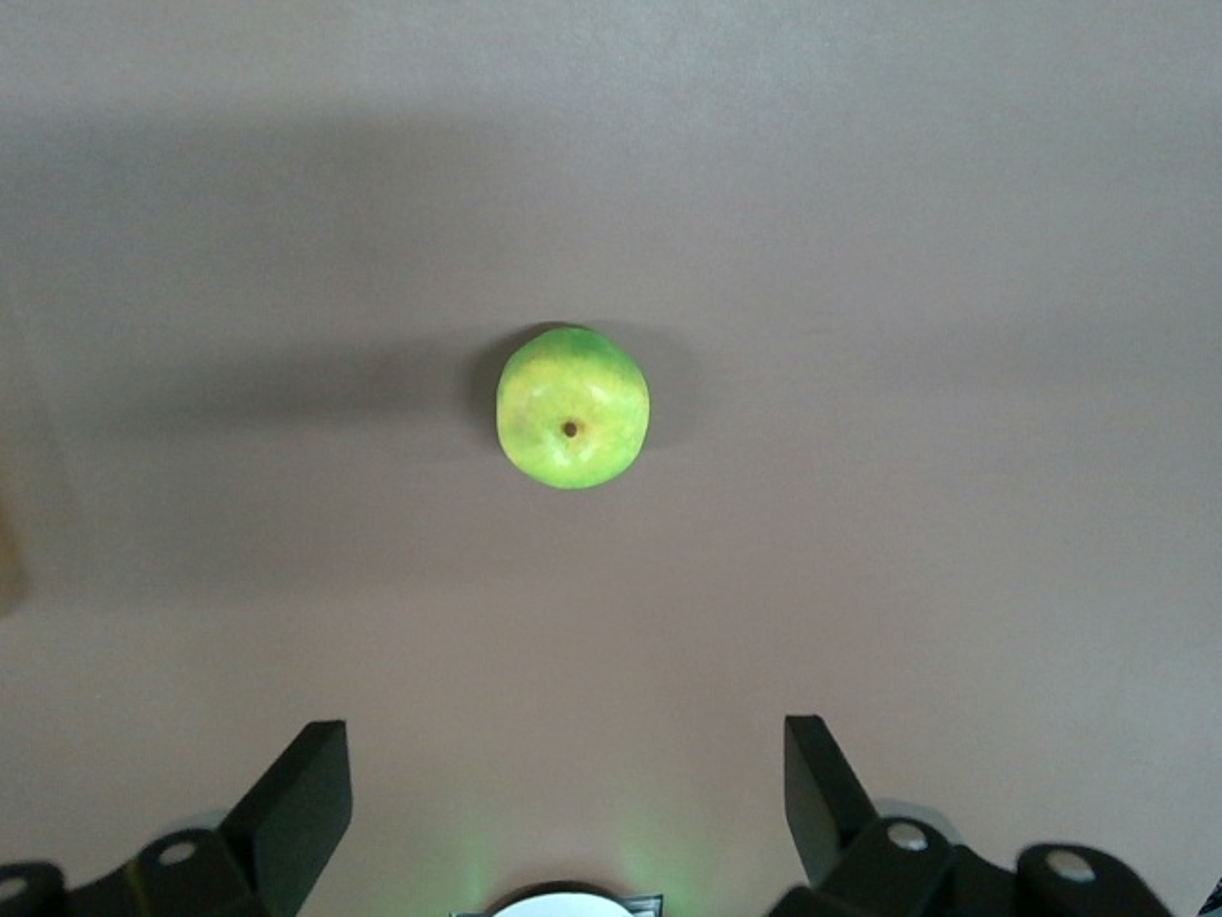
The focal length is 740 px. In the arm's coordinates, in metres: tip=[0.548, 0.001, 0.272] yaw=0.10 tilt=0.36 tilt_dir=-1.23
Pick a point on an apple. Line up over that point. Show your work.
Apple: at (569, 392)
Spot straight below the gripper: (546, 388)
Gap right in the image ≈ 0.011 m
Gap up in the image ≈ -0.002 m
Image right, in the arm's axes = (cos(yaw), sin(yaw)) = (cos(0.10), sin(0.10)) = (0.995, 0.100)
Image up, in the arm's axes = (-sin(yaw), cos(yaw)) = (-0.100, 0.995)
Move = gap right × image right + gap up × image up = 0.011 × (0.995, 0.100) + (-0.002) × (-0.100, 0.995) = (0.011, -0.001) m
Goal = tip + move = (0.548, 0.001) + (0.011, -0.001) = (0.559, 0.000) m
Distance to move = √(0.011² + (-0.001)²) = 0.011 m
Lined up before moving (within 0.02 m)? 0.011 < 0.02, so yes
